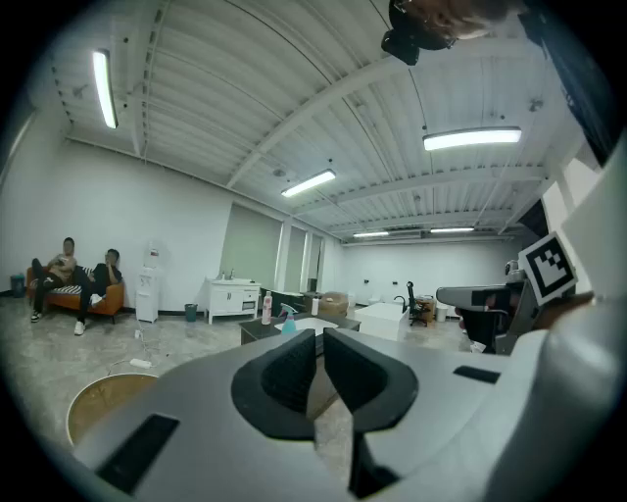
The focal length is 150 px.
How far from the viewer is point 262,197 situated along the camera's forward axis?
3.283 meters

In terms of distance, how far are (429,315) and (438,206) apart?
2860 mm

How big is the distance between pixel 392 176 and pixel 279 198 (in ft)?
8.488

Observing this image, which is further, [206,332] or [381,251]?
[381,251]

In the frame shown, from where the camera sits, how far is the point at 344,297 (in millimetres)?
3782

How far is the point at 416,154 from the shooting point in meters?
1.623

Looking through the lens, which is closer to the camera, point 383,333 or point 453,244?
point 383,333

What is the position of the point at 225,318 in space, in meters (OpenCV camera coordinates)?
(-1.796, 1.328, 2.569)

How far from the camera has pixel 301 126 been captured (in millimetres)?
1521

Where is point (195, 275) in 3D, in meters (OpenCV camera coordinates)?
(-2.295, 0.437, 2.369)

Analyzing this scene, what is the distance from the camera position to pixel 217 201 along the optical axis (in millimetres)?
2706

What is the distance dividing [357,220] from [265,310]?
3.875 m

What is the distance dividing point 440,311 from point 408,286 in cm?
148.2

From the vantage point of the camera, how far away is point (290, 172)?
6.920ft

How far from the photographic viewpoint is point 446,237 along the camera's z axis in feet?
12.112

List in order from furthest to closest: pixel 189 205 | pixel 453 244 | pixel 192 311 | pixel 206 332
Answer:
pixel 453 244 → pixel 189 205 → pixel 192 311 → pixel 206 332

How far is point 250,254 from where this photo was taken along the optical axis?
3374 millimetres

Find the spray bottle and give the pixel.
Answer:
[289, 322]
